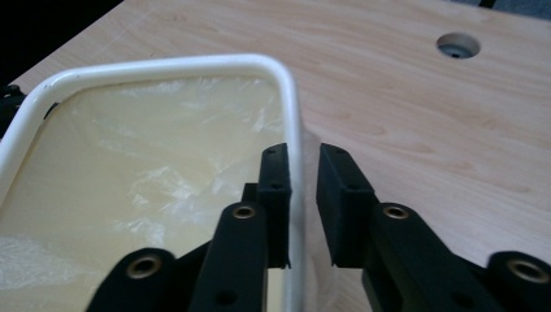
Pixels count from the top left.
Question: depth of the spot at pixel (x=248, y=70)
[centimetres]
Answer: The spot at pixel (x=248, y=70) sits about 18.3 centimetres away.

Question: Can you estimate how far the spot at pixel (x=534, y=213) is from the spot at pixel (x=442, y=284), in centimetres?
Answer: It comes to 27.6 centimetres.

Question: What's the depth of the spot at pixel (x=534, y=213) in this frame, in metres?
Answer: Somewhere near 0.242 metres.

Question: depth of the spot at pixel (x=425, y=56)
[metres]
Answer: The spot at pixel (x=425, y=56) sits about 0.351 metres away.

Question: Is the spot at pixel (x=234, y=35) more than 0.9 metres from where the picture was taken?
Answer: no

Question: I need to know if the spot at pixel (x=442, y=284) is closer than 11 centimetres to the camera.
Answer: yes

